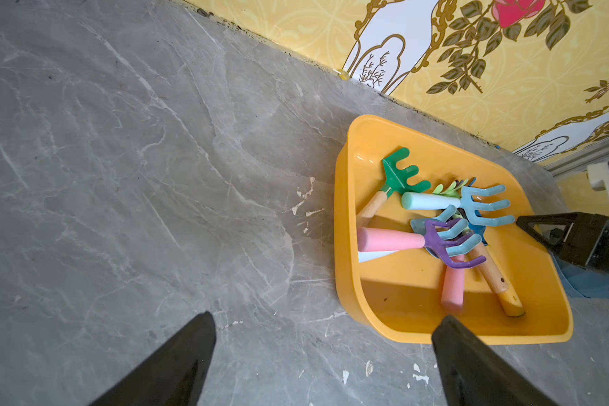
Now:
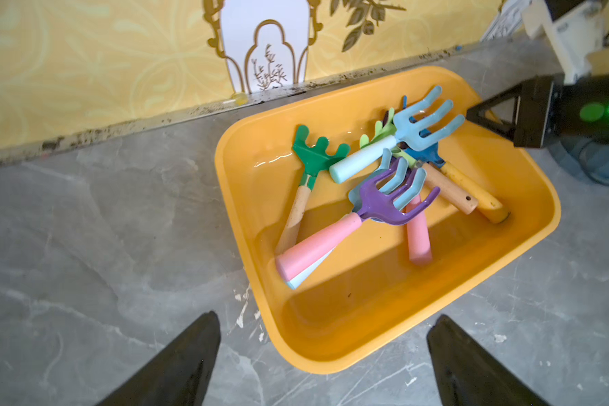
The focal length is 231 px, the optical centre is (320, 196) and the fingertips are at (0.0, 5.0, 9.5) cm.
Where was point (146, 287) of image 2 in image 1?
[237, 142]
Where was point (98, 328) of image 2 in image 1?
[193, 145]
